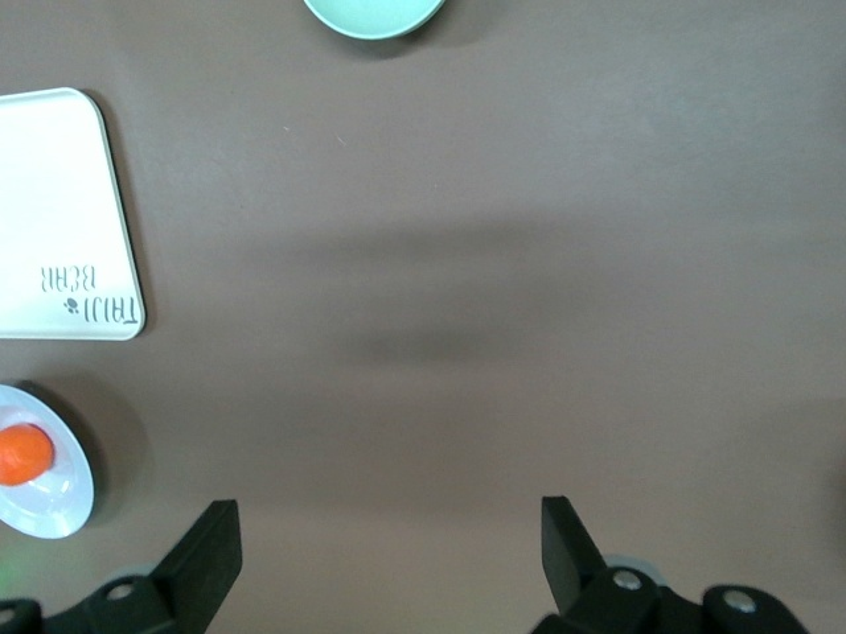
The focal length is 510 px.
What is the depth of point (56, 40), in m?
0.507
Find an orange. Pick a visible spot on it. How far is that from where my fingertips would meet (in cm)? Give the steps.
Where the fingertips would meet: at (392, 505), depth ≈ 16.4 cm
Orange: at (24, 445), depth ≈ 62.6 cm
Ahead = object depth − fingertip depth = 62.6 − 16.4 = 46.2 cm
Right of the fingertips ≈ -48.6 cm
Down from the fingertips ≈ 9.7 cm
Straight-line distance = √(ahead² + right² + down²) = √(46.2² + (-48.6)² + 9.7²) = 67.8 cm
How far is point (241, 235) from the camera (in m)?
0.515
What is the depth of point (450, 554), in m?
0.557
